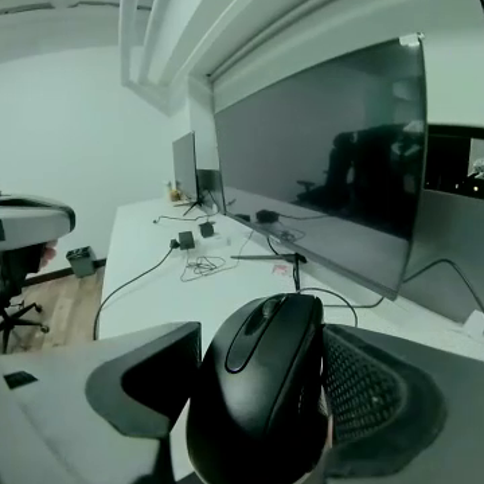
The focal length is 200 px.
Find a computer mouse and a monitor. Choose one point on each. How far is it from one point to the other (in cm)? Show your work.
Computer mouse: at (248, 362), depth ≈ 7.1 cm
Monitor: at (182, 147), depth ≈ 117.1 cm
Gap in the image plane ≈ 73.2 cm
Depth gap = 117.1 - 7.1 = 110.0 cm
Total distance = √(gap in the image plane² + depth gap²) = √(73.2² + 110.0²) = 132.1 cm
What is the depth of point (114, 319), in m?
0.395
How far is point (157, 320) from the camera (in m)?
0.400
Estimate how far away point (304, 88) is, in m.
0.311
